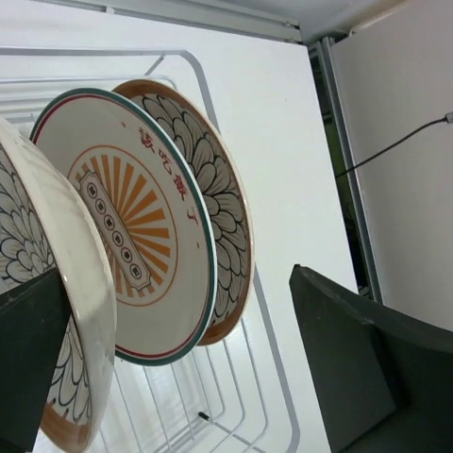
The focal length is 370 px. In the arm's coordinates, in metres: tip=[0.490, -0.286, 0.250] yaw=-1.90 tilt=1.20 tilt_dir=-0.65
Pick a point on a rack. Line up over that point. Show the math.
Rack: pixel (209, 401)
Spot straight below the gripper: (21, 291)
Error right in the picture ≈ 0.225 m
Error up in the picture ≈ -0.125 m
Picture right, in the arm's axes = (cos(yaw), sin(yaw)) = (cos(-1.90), sin(-1.90)) = (-0.323, -0.946)
Picture up, in the arm's axes = (-sin(yaw), cos(yaw)) = (0.946, -0.323)
Move = error right * picture right + error up * picture up = 0.225 * (-0.323, -0.946) + (-0.125) * (0.946, -0.323) = (-0.191, -0.172) m
Target = tip + move = (0.490, -0.286) + (-0.191, -0.172) = (0.299, -0.458) m
Length of the move = sqrt((-0.191)^2 + (-0.172)^2) = 0.257 m
Already lined up (within 0.02 m)? 0.257 >= 0.02, so no
